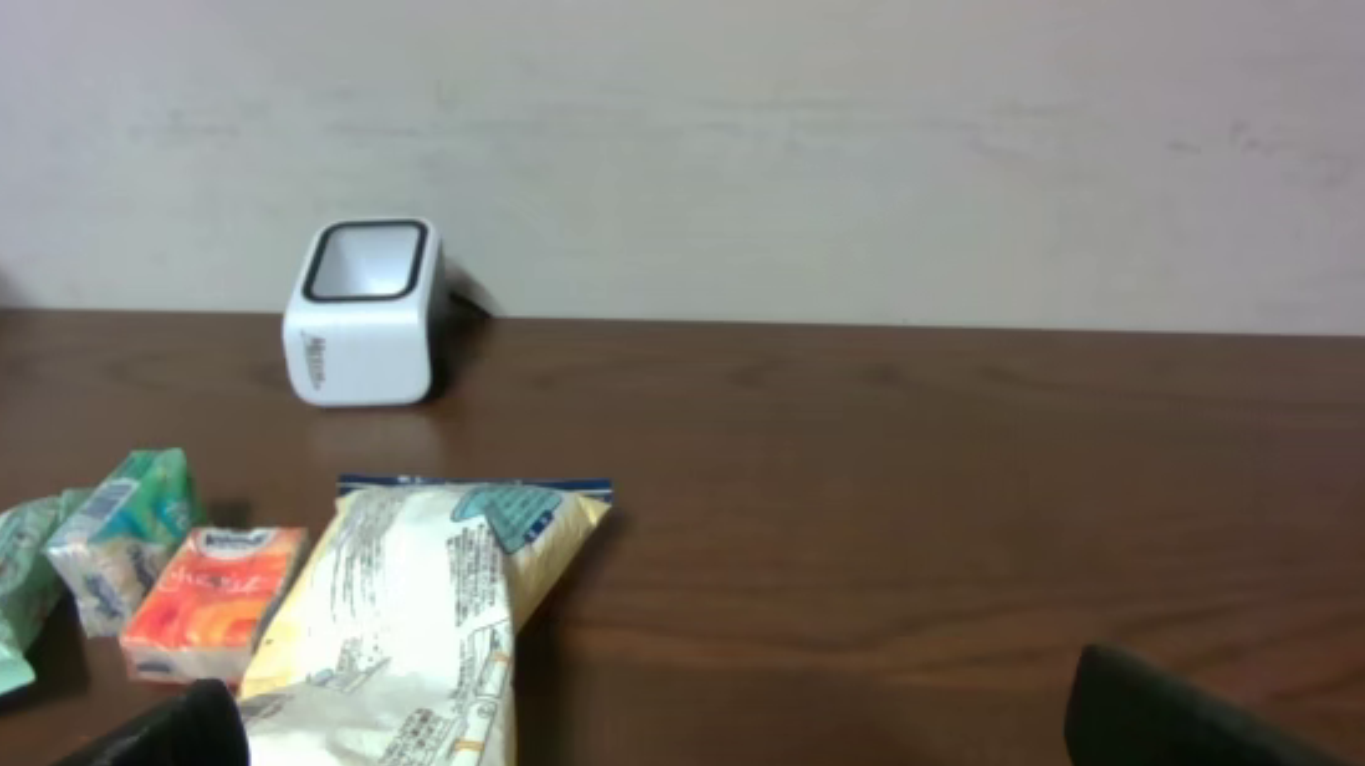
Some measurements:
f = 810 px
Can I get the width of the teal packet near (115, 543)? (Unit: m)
0.039 m.
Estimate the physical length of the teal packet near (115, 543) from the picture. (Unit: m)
0.076 m.
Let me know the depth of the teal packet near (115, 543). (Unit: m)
0.323 m.
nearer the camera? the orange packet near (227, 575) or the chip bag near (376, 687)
The chip bag.
